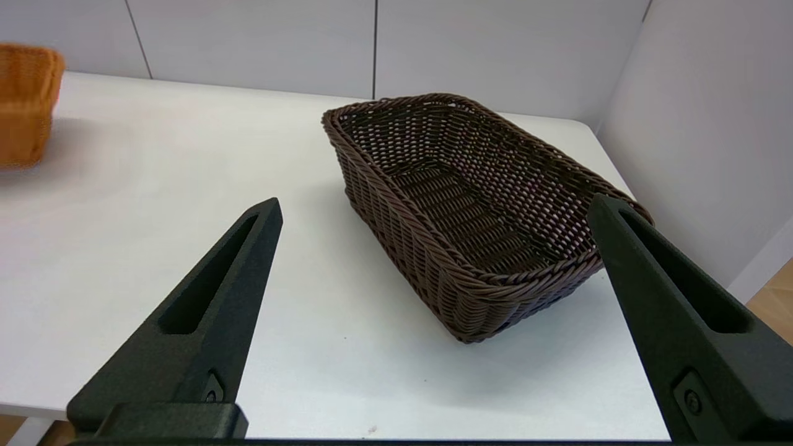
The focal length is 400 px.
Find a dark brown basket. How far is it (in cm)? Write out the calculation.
Pixel: (471, 204)
Opposite edges: (387, 253), (531, 134)
Apparent span = sqrt((531 - 387)^2 + (253 - 134)^2) = 187 px
Physical span ≈ 19.4 cm
Depth = focal length * physical span / apparent span = 400 * 19.4 / 187 = 41.5 cm
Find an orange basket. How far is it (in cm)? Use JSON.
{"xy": [25, 111], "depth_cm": 43.9}
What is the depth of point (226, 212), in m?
0.431
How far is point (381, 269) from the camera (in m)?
0.381
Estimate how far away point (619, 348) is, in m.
0.325
